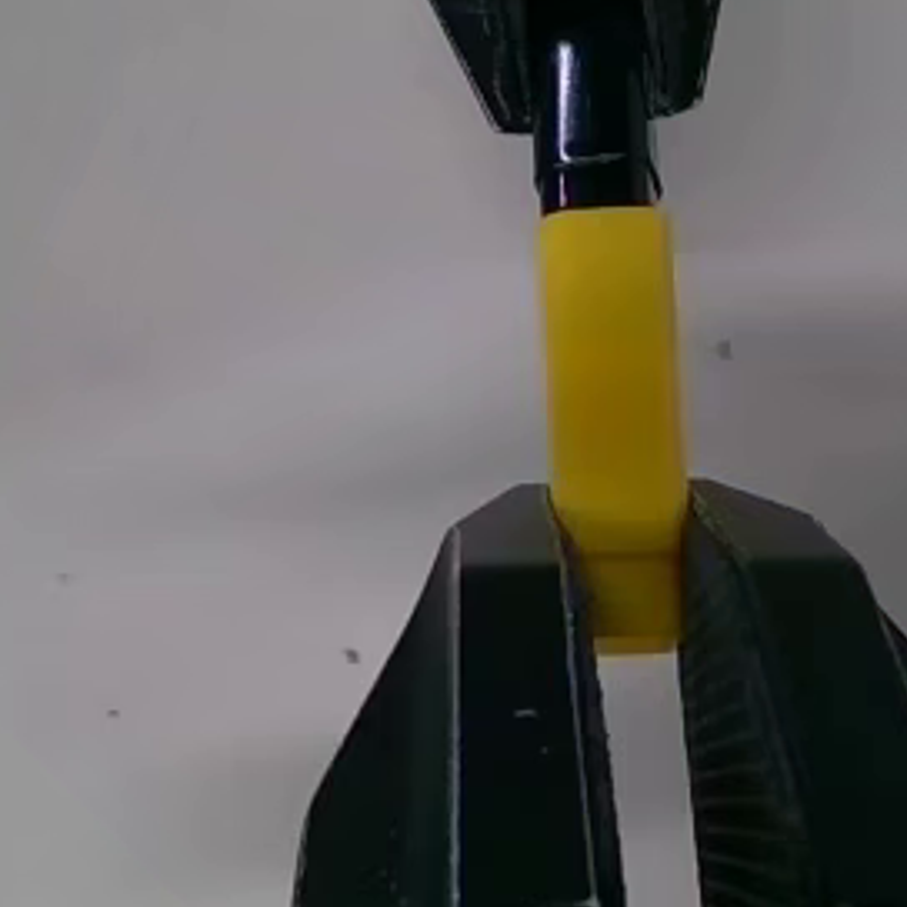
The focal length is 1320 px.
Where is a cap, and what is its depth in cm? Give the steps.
Position in the image: (601, 405)
Edge pixels: (605, 207), (628, 653)
Span in pixels = √((628 - 605)² + (653 - 207)²) = 447 px
Physical span ≈ 3.2 cm
Distance = focal length × physical span / span in pixels = 1320 × 3.2 / 447 = 9.4 cm
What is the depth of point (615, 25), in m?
0.099
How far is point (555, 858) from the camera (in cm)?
6.2
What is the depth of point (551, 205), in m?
0.098
